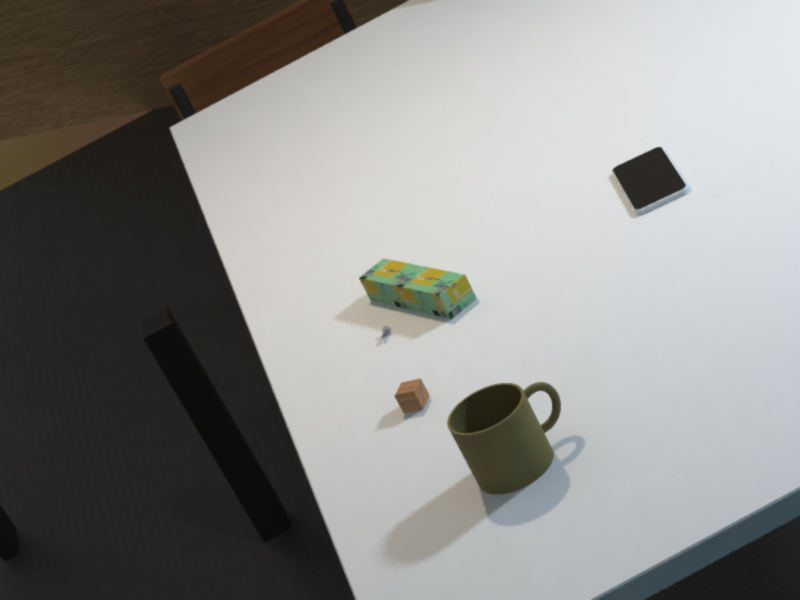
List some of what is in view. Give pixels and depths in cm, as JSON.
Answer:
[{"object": "cube", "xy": [412, 395], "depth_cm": 240.3}, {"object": "phone", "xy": [650, 180], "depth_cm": 264.4}]

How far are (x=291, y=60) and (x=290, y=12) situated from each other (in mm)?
102

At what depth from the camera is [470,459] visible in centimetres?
217.0

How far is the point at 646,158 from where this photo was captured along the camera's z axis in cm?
270.6

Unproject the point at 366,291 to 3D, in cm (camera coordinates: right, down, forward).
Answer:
(-4.5, -1.1, 272.0)

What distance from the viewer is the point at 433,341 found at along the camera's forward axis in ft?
8.360

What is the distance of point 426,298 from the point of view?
2.593 meters

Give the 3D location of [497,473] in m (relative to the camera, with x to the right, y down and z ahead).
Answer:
(0.105, 0.186, 2.162)

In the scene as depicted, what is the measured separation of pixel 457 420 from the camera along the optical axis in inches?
86.78

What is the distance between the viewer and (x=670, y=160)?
266.9 cm

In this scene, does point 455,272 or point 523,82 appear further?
point 523,82

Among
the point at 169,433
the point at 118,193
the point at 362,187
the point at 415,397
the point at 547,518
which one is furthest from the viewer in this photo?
the point at 118,193

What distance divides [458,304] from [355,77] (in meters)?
1.029

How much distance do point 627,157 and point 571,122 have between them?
20.5cm

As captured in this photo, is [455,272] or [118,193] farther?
[118,193]

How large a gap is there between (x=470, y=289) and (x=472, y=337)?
0.319 feet

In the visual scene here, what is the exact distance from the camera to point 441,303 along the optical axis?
2569mm

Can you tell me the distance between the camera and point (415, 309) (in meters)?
2.639
